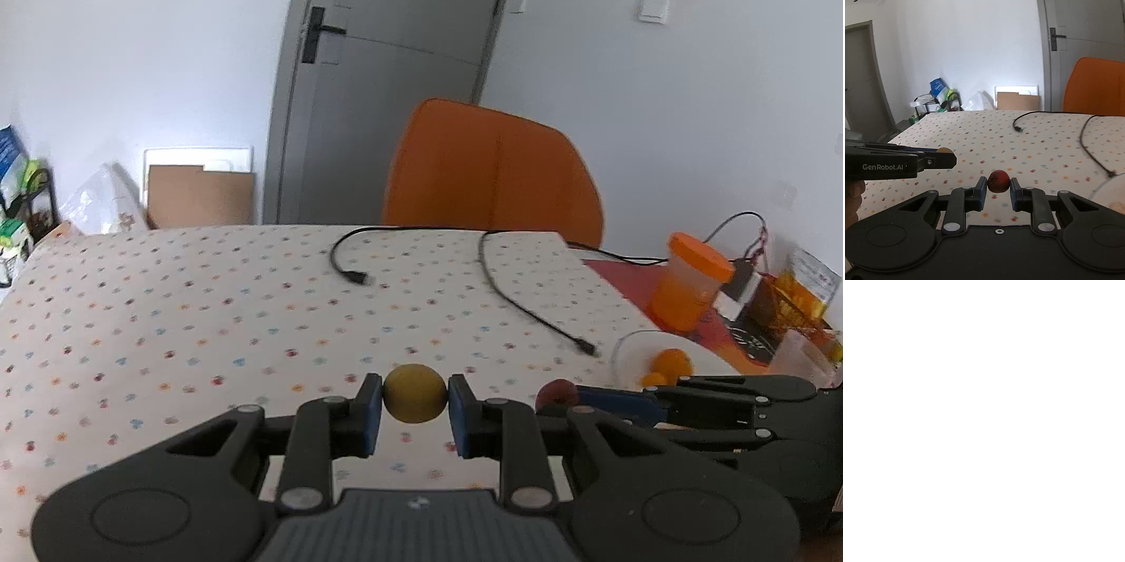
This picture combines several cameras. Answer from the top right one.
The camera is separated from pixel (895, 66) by 195 centimeters.
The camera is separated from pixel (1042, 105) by 151 centimeters.
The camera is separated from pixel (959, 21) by 137 centimeters.
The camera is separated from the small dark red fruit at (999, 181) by 12 centimeters.
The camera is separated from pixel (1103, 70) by 43 centimeters.
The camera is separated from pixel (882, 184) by 26 centimeters.
